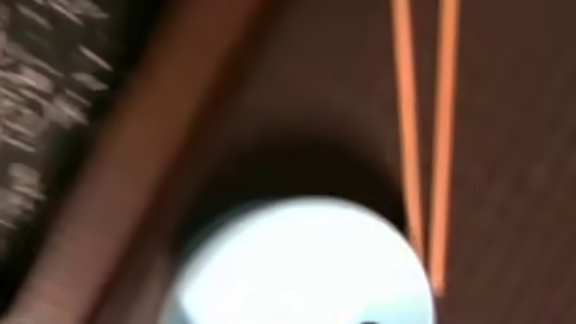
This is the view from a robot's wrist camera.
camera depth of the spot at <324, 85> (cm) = 29.0
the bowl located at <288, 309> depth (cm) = 29.8
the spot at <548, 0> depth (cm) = 33.3
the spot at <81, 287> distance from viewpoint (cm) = 26.0
